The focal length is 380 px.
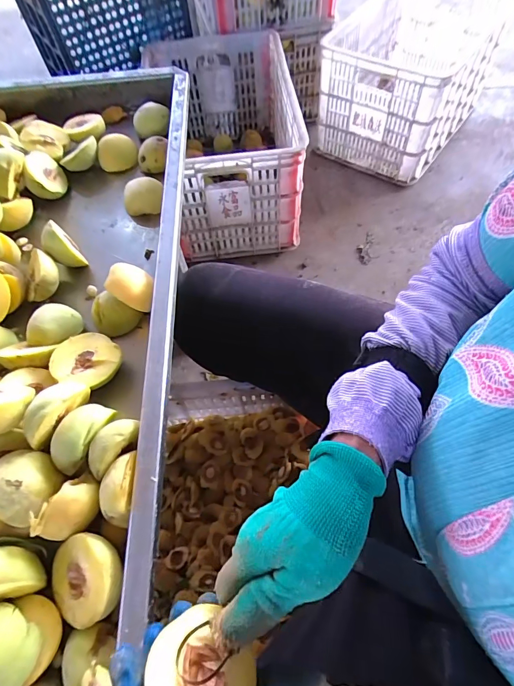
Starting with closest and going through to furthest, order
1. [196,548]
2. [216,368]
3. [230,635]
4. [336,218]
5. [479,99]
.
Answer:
1. [230,635]
2. [216,368]
3. [196,548]
4. [336,218]
5. [479,99]

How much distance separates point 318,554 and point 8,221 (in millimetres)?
543

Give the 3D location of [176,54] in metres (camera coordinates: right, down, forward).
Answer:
(-0.200, -0.721, 0.955)

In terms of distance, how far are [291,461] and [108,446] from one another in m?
0.308

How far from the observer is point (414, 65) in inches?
45.83

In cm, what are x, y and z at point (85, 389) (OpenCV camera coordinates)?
(-16.7, 4.5, 37.2)

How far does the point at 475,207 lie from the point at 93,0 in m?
1.024

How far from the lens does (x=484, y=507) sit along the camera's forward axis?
21.3cm

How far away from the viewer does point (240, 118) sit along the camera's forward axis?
1103 mm

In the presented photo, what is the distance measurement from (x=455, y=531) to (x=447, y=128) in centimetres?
117.4

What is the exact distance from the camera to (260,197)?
0.843 meters

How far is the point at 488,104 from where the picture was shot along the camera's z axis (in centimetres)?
117.3

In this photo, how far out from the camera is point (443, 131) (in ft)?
3.495

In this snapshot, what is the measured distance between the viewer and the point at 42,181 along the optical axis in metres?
0.534

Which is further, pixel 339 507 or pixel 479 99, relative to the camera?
pixel 479 99

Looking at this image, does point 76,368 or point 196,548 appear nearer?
point 76,368

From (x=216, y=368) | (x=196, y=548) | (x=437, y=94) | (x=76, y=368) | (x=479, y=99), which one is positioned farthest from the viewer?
(x=479, y=99)

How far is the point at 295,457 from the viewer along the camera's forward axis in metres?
0.564

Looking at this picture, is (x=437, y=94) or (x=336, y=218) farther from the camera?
(x=336, y=218)

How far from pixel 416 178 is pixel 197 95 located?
0.643 meters

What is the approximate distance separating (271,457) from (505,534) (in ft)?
1.362

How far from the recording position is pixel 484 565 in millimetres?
210

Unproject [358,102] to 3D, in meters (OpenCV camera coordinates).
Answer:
(0.254, -0.605, 0.960)
